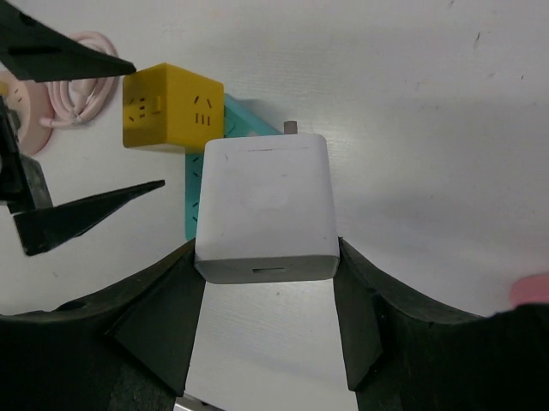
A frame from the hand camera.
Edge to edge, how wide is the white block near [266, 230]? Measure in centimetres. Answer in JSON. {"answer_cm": 5.2}
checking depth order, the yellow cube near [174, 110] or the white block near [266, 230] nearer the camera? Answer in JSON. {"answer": "white block"}
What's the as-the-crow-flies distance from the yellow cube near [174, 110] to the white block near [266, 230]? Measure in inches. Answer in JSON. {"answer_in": 6.4}
